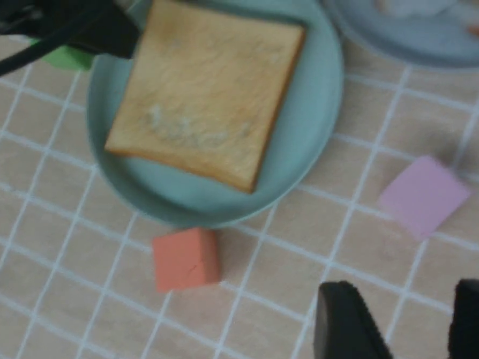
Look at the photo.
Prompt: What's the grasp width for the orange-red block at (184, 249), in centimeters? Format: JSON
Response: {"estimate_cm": 4.3}

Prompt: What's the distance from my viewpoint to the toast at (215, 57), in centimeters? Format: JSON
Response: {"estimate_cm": 34.2}

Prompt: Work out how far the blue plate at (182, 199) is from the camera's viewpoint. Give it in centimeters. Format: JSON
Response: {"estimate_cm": 35.4}

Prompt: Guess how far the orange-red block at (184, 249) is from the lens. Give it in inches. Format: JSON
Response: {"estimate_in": 12.3}

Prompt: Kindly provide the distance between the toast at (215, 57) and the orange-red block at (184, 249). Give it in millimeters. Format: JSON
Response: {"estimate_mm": 138}

